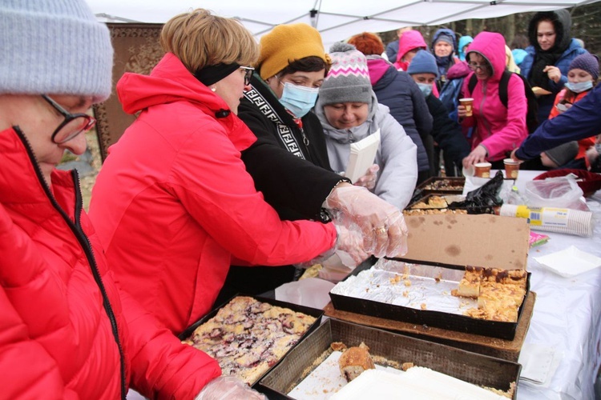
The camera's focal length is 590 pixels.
Taking depth into account, what's the distance between the person holding cup near column 490, row 106 and the cardboard lid near column 469, row 240? No need to be exact.
roughly 1.6 meters
Guess the length of the baking tray with cake near column 435, row 297. No need to be exact.
roughly 0.4 meters
the depth at the cardboard lid near column 469, row 240? No need to be exact.
roughly 1.6 meters
